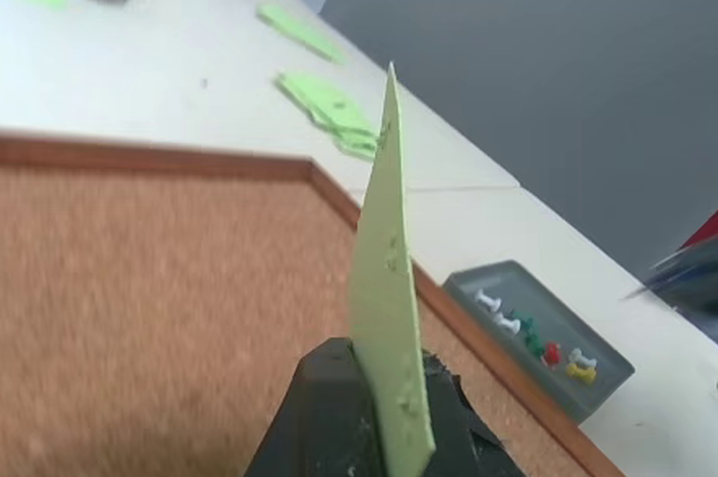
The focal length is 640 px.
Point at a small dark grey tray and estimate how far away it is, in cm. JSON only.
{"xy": [506, 281], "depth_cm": 36.1}
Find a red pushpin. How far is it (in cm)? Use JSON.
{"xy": [556, 356], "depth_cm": 31.6}
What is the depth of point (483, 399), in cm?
23.7
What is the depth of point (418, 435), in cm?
6.4
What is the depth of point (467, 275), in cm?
32.4
